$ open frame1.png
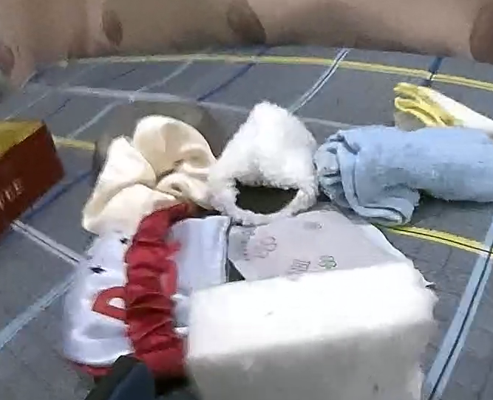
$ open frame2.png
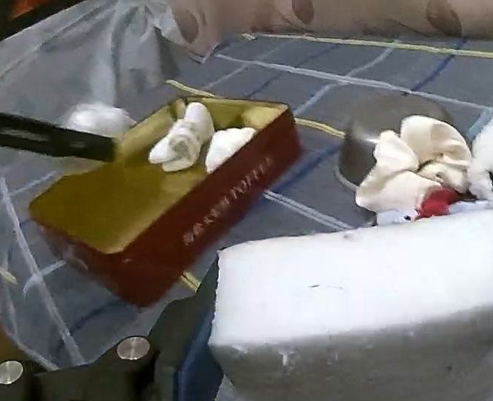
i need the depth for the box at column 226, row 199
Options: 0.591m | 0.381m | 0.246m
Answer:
0.381m
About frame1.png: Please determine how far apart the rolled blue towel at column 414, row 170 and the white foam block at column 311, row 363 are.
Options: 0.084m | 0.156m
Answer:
0.156m
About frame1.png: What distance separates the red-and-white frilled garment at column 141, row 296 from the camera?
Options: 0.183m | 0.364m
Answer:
0.183m
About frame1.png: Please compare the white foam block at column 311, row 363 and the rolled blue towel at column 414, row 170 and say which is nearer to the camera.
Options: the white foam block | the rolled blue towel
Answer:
the white foam block
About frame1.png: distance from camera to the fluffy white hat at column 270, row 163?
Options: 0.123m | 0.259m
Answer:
0.259m
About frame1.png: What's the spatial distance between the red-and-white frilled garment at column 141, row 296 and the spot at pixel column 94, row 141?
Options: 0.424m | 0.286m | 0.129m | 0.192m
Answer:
0.286m
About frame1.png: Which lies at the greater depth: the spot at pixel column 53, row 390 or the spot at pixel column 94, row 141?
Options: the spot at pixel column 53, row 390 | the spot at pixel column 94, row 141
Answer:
the spot at pixel column 94, row 141
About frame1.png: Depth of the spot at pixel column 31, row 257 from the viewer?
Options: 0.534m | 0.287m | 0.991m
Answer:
0.287m
